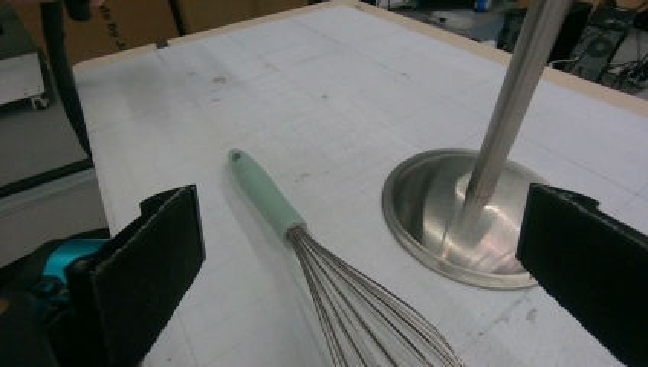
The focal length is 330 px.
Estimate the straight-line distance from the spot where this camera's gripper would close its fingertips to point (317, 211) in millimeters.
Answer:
162

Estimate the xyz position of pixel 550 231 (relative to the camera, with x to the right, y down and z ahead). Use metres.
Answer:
(0.054, 0.012, 0.079)

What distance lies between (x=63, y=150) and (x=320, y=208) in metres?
1.61

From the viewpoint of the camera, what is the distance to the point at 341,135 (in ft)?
1.15

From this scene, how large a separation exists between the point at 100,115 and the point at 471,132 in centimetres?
43.4

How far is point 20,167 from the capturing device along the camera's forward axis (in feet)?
4.42

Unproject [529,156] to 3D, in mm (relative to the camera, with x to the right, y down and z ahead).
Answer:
(193, -25, 310)

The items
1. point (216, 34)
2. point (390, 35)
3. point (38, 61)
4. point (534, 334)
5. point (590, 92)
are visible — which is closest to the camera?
point (534, 334)

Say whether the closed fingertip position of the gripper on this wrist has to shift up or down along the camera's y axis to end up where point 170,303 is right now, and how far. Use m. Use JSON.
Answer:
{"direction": "down", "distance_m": 0.020}

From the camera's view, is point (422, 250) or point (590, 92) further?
point (590, 92)

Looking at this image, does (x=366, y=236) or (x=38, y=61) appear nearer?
(x=366, y=236)

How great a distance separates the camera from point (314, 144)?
33.9 centimetres

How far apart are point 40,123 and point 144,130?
1703mm

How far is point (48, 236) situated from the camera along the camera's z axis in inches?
42.90

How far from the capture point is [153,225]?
68mm

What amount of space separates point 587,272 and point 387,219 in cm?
19.0

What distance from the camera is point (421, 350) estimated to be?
0.19m

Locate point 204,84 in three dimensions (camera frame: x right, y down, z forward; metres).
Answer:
(-0.163, -0.134, 0.452)

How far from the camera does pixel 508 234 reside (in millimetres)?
239

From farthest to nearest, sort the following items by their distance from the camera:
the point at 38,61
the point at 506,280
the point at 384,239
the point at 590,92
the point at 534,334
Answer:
1. the point at 38,61
2. the point at 590,92
3. the point at 384,239
4. the point at 506,280
5. the point at 534,334

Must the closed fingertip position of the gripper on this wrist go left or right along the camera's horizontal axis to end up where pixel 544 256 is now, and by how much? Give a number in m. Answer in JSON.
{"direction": "right", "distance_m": 0.045}

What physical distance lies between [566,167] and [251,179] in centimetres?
27.9

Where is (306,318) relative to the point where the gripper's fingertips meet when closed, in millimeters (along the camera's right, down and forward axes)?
(-20, 78, 95)

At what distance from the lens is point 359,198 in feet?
0.92

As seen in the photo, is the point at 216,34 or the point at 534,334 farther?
the point at 216,34

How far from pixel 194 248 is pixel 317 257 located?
0.491 ft

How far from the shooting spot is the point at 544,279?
8.1cm
